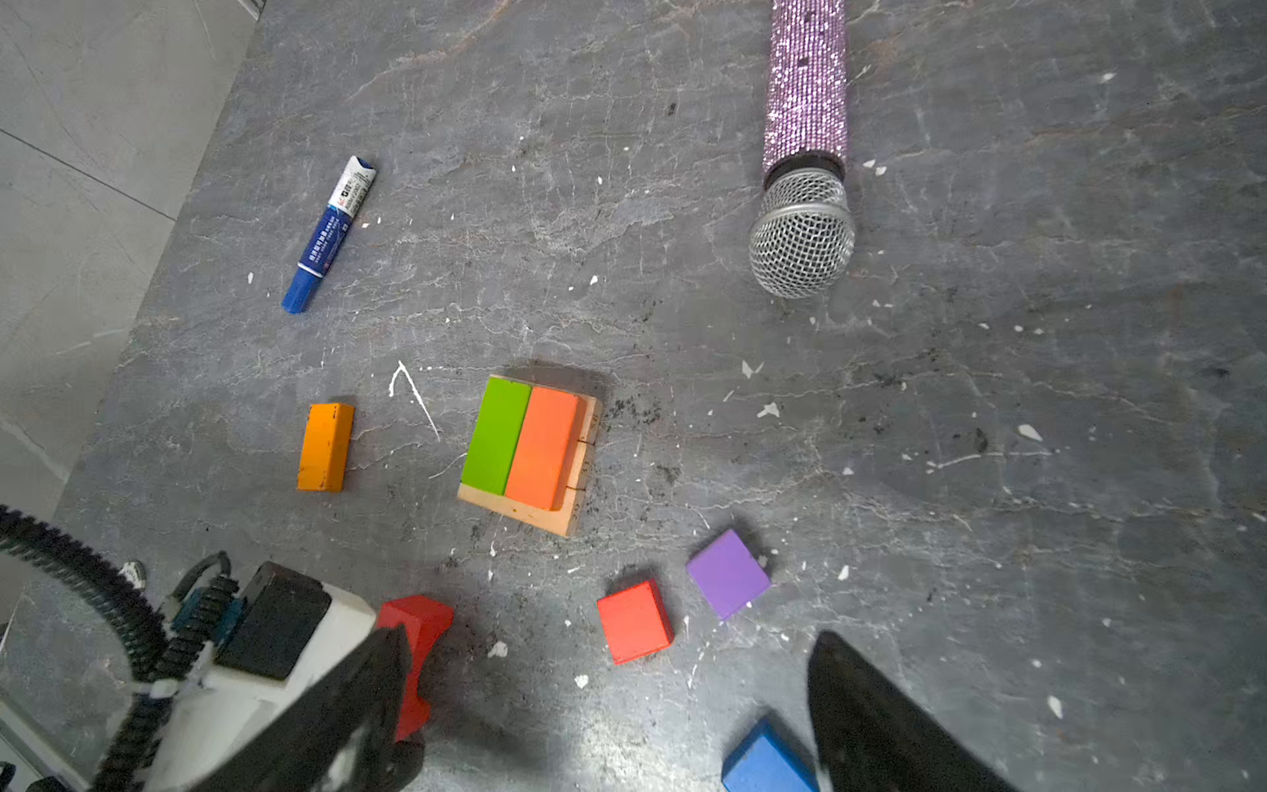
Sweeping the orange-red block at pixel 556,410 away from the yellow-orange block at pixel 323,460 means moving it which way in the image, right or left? Right.
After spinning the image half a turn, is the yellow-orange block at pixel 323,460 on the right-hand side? Yes.
